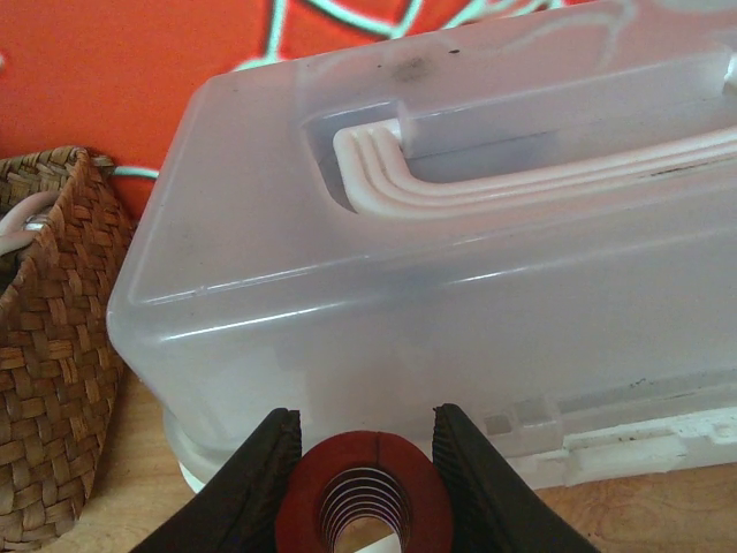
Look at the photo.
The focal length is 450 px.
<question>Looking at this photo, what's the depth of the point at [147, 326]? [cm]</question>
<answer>9.4 cm.</answer>
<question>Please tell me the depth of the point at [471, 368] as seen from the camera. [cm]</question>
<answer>10.8 cm.</answer>
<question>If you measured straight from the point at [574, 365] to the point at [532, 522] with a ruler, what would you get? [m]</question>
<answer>0.066 m.</answer>
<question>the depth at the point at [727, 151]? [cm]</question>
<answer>9.8 cm.</answer>
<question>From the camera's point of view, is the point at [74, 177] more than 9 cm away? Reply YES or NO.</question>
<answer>YES.</answer>
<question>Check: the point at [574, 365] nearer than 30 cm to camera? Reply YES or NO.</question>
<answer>YES.</answer>
